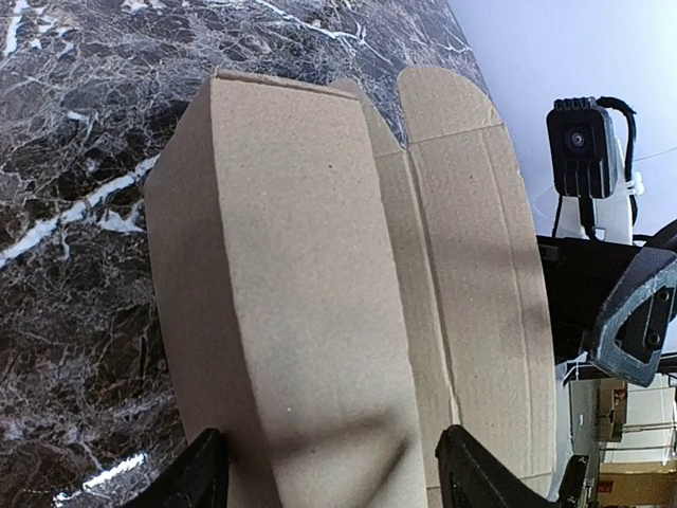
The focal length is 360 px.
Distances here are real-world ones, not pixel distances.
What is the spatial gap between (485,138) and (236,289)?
0.12m

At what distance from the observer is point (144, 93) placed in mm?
154

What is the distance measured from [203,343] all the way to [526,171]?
2.384ft

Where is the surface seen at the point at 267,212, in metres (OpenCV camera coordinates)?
(-0.015, -0.010, 0.085)

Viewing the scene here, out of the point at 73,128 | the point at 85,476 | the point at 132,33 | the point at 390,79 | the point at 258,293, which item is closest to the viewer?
the point at 258,293

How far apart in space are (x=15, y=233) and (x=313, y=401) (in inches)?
5.19

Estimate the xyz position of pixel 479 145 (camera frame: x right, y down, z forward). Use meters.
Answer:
(0.064, -0.047, 0.142)

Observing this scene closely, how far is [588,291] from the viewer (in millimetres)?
163

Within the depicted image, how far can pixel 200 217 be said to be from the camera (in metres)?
0.09

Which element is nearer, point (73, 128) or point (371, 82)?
point (73, 128)

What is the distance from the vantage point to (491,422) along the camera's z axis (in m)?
0.13

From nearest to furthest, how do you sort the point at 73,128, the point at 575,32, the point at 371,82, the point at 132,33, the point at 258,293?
the point at 258,293 < the point at 73,128 < the point at 132,33 < the point at 371,82 < the point at 575,32

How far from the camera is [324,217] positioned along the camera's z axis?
0.09 metres

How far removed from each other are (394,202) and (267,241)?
0.250 feet

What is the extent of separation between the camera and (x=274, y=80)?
9.1 centimetres

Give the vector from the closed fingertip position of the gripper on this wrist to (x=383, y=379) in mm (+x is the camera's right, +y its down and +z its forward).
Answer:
(12, -20, 2)

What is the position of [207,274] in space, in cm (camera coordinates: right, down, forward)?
(-3.1, 0.5, 8.8)

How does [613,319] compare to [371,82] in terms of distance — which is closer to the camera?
[613,319]

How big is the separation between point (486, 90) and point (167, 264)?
2.105ft

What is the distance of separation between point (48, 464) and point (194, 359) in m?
0.09

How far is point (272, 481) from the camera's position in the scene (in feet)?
0.24

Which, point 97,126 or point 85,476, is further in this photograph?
point 97,126

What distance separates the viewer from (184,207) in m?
0.10

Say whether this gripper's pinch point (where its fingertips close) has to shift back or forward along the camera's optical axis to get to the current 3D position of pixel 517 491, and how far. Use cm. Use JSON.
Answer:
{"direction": "back", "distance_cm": 3.8}

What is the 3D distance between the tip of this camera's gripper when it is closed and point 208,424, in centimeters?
4.3

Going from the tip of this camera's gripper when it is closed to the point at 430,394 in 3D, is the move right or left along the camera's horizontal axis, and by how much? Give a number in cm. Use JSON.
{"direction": "right", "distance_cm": 3.8}

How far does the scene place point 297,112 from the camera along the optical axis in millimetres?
94
